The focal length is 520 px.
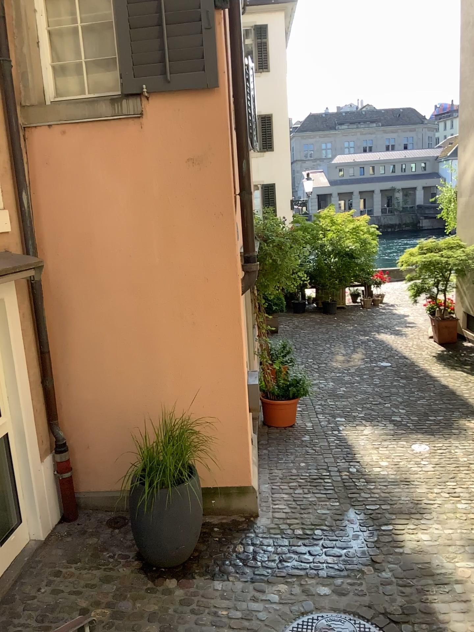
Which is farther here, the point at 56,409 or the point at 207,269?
the point at 56,409

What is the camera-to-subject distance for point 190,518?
3836 mm

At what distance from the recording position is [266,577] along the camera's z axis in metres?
3.77

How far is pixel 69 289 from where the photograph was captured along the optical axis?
437 cm

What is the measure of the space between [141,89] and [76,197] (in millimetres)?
987

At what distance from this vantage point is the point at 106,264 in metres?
4.30

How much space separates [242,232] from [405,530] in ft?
9.07

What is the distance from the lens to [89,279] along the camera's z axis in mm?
4340

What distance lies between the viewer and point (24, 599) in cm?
357

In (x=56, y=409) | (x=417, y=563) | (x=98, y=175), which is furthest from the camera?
(x=56, y=409)

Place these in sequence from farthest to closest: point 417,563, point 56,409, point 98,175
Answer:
point 56,409, point 98,175, point 417,563

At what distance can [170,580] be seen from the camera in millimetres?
3750

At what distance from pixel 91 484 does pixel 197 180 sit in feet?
9.19

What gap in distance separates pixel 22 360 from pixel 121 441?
115 cm

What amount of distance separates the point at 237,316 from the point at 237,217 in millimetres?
790

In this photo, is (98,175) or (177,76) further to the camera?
(98,175)

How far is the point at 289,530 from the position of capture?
432 cm

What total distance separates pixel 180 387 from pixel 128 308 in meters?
0.80

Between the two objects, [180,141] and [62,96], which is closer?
[180,141]

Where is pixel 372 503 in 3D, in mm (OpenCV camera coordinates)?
(1196, 1681, 4645)

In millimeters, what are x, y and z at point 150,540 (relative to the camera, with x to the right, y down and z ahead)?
(-632, 1639, 3789)

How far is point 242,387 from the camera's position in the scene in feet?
14.5

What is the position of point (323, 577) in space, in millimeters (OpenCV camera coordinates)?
(611, 1886, 3748)
